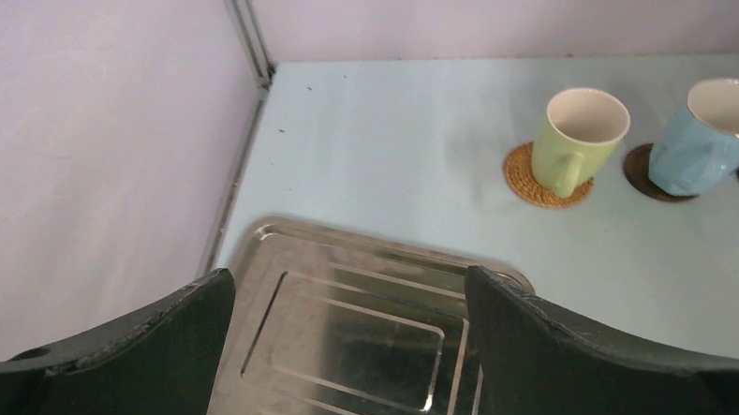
Query: Do you need to move left to be aligned with the pale yellow-green cup at (587,117)? Yes or no?
Result: no
Query: Do you need to move left to be aligned with the blue cup at (698,154)? Yes or no?
Result: no
Query: Do you need to move left to be aligned with the orange-brown coaster at (522,182)? Yes or no?
Result: no
Query: How far is it, along the gripper's heading, from the fingertips to the pale yellow-green cup at (587,117)? (in centimeters) Digits only.
Result: 29.7
Query: what is distance of the blue cup at (698,154) to the camera
(in centimeters) Digits only.
Result: 40.7
